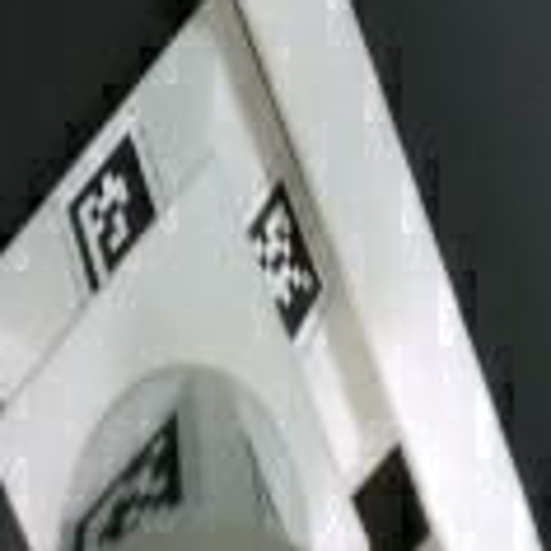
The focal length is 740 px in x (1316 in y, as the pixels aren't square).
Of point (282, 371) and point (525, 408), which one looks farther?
point (525, 408)

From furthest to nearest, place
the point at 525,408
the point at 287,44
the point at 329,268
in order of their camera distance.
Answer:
the point at 525,408 → the point at 329,268 → the point at 287,44

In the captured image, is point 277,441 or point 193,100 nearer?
point 277,441

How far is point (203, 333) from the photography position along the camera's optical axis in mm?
145

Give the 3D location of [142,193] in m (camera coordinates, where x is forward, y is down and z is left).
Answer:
(0.190, -0.012, 0.035)

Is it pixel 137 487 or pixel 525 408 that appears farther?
pixel 525 408

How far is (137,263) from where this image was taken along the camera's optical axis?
144mm

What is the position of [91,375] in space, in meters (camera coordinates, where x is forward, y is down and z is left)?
(0.144, 0.011, 0.037)

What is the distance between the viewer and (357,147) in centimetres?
17.7

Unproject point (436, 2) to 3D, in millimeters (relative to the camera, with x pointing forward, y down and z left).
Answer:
(207, -42, -44)

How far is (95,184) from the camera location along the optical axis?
0.622ft

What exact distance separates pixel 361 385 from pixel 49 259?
85mm

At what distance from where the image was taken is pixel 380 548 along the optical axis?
0.721 ft

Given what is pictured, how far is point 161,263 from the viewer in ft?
0.474

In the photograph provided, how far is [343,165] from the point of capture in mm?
177

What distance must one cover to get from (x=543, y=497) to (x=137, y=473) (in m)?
0.164

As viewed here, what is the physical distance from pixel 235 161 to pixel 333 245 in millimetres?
30

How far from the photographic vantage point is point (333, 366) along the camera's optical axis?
19.7 centimetres

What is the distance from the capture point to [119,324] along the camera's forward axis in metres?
0.144

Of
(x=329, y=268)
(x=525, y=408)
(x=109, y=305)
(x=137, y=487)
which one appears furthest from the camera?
(x=525, y=408)
